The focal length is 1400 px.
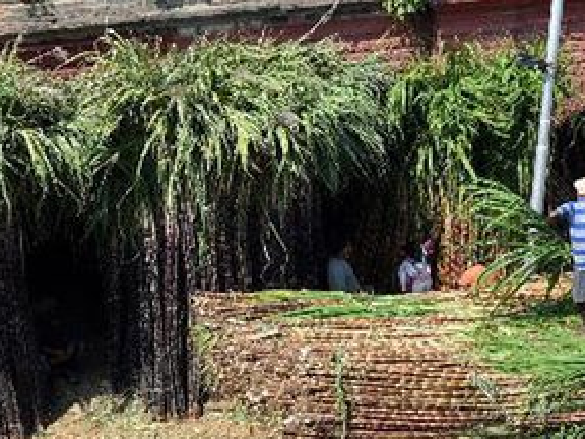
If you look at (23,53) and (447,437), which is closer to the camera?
(447,437)

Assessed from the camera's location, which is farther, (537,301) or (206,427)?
(206,427)

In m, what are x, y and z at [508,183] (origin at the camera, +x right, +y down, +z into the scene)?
(2.17, -0.36, 14.00)

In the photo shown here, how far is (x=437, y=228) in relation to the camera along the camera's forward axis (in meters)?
14.1

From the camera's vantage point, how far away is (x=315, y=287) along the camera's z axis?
13669 millimetres

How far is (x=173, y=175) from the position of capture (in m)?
12.4

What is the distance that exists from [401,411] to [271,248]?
379 centimetres

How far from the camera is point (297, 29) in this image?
14.4 metres

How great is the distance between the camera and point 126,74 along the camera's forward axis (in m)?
12.7

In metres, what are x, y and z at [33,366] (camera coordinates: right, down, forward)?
(-2.42, 1.38, 13.18)

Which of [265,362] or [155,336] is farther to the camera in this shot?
[155,336]

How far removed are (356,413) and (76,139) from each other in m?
4.25

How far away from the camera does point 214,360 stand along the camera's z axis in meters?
10.8

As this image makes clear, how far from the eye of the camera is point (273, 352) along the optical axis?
1024 cm

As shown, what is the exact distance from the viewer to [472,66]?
14.0m

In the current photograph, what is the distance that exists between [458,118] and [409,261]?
1504mm

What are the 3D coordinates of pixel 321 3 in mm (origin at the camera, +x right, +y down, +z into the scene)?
(298, -2177, 14172)

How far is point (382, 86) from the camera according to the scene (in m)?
13.7

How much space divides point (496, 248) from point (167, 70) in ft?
11.3

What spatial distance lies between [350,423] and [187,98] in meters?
4.12

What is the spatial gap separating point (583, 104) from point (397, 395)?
20.3 feet
